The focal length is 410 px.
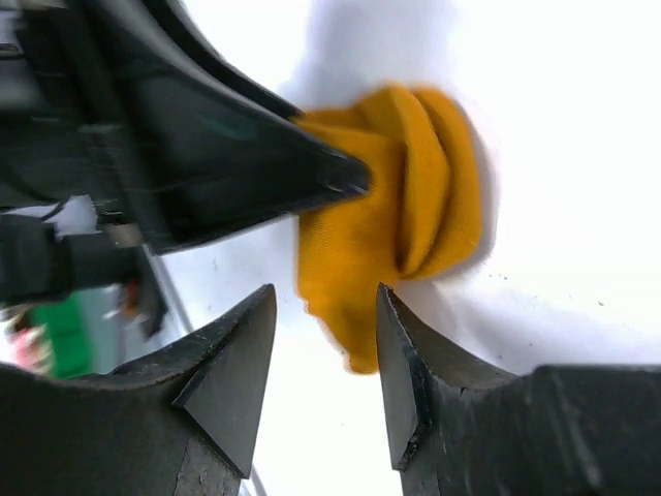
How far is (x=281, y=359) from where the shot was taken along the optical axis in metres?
0.27

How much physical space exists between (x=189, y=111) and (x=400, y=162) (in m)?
0.08

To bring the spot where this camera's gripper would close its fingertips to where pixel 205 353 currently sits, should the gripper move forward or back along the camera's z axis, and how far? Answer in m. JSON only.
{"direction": "back", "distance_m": 0.064}

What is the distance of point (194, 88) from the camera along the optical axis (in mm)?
138

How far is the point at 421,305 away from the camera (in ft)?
0.61

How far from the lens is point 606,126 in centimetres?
13.0

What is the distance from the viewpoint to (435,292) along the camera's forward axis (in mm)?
181

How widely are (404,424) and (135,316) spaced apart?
43.6cm

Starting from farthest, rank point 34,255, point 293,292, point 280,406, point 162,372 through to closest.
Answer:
point 34,255 → point 280,406 → point 293,292 → point 162,372

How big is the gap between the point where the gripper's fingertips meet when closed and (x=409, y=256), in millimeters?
41

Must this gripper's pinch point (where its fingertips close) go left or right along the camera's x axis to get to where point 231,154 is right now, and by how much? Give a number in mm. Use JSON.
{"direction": "left", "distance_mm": 35}

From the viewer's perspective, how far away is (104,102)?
0.13 metres

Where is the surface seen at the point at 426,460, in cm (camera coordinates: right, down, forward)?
(1.4, 3.5, 6.6)

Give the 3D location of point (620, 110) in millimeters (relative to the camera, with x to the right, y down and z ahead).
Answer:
(89, -43, 127)

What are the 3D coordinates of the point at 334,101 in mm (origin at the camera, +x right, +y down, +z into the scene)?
(-3, -77, 217)

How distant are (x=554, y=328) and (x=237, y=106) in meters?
0.14

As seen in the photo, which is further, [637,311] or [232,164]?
[232,164]

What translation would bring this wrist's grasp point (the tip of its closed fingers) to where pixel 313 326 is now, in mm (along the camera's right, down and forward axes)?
(-10, 30, 95)

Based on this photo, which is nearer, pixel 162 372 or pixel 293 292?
pixel 162 372

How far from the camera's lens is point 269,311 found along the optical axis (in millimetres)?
136

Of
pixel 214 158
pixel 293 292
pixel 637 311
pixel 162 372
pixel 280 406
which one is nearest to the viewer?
pixel 162 372

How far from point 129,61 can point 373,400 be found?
0.607 feet

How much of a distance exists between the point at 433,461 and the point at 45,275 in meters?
0.44

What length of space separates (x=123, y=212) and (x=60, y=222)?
369mm

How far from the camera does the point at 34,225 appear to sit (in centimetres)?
38.9

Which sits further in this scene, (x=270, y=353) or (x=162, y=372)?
(x=270, y=353)

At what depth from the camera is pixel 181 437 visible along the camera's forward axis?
64 millimetres
